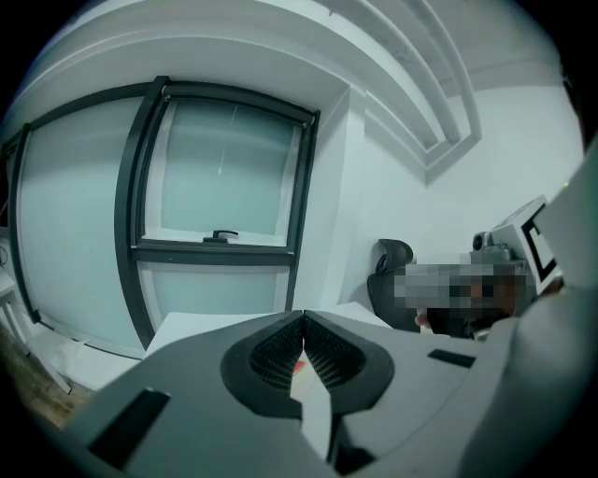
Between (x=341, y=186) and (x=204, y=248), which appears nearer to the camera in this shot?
(x=341, y=186)

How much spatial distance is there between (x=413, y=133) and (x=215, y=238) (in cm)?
157.0

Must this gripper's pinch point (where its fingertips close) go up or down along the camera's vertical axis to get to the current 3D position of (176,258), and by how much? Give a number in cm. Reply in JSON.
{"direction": "down", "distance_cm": 3.7}

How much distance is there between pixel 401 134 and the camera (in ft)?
2.34

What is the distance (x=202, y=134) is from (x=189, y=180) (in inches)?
9.54

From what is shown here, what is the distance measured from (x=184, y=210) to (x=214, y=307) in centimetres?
57.1

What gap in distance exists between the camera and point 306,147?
70.5cm

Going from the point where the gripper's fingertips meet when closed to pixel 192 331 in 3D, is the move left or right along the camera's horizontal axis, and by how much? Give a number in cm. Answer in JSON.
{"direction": "left", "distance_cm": 32.8}

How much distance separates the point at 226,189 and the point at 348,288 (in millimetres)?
787

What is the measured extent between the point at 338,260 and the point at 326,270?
0.218 feet

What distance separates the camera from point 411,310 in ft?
2.10

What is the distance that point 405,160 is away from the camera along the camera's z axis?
2.492 ft

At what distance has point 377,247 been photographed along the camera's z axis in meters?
0.73

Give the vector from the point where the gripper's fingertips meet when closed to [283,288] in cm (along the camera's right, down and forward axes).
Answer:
(-11.4, 27.2, 77.5)

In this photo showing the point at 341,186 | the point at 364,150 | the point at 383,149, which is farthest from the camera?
the point at 383,149

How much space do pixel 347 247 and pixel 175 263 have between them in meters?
0.85

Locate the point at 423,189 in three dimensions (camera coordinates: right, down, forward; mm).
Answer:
(1046, -424, 929)

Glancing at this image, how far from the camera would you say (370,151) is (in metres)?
0.60

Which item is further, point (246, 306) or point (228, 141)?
point (246, 306)

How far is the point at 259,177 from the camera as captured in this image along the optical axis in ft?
2.27

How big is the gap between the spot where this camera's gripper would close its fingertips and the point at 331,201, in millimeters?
518

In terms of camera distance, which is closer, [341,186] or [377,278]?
[341,186]

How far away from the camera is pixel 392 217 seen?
75.7 cm

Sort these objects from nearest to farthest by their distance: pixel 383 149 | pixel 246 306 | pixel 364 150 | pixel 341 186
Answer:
pixel 341 186, pixel 364 150, pixel 383 149, pixel 246 306

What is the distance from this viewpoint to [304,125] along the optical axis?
678 millimetres

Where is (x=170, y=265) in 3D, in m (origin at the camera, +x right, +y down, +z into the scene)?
(-0.670, 0.138, 0.574)

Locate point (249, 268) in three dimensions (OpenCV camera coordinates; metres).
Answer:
(-0.284, 0.168, 0.770)
